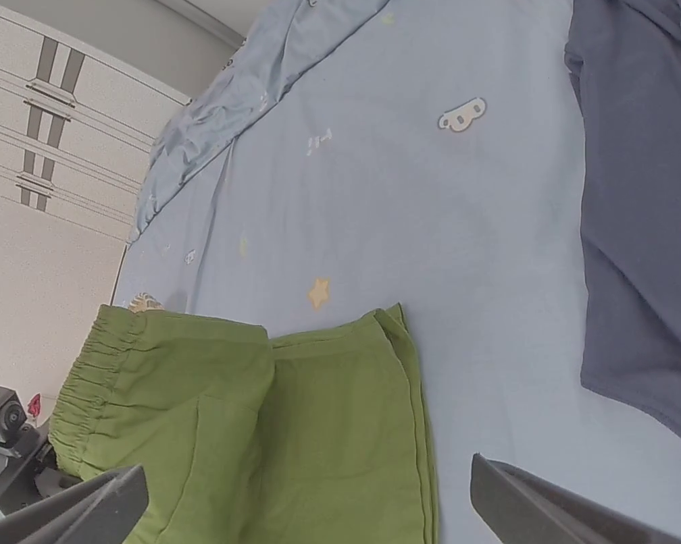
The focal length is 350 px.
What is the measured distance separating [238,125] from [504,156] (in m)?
0.64

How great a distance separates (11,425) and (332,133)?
48.9cm

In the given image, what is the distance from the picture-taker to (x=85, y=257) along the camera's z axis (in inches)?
92.35

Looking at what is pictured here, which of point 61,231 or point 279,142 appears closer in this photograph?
point 279,142

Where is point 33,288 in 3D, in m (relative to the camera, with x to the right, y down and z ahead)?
(-2.433, 0.091, 2.161)

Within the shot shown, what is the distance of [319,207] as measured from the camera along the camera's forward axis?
0.44 meters

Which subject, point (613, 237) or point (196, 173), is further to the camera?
point (196, 173)

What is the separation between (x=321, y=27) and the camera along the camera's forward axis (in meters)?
0.57

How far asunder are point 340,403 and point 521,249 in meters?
0.20

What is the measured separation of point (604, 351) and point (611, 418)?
0.04 metres

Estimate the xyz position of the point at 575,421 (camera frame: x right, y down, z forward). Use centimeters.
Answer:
(14.6, 8.7, 18.3)

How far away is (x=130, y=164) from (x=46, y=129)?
46.9cm

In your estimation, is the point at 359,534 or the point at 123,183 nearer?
the point at 359,534

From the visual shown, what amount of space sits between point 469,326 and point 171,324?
0.22 metres

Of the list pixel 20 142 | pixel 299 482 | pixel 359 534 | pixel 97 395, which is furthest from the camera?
pixel 20 142

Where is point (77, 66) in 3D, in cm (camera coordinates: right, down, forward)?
(-101.6, -84.9, 105.3)

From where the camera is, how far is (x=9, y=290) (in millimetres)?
2037

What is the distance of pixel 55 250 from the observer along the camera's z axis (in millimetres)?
2200

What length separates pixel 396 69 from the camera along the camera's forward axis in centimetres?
42.9

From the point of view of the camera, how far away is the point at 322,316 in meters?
0.37

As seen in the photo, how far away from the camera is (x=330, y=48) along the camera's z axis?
0.58 metres

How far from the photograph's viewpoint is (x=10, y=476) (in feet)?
0.49

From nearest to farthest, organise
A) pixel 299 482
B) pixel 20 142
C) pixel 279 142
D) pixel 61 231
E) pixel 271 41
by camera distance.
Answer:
pixel 299 482 < pixel 279 142 < pixel 271 41 < pixel 20 142 < pixel 61 231
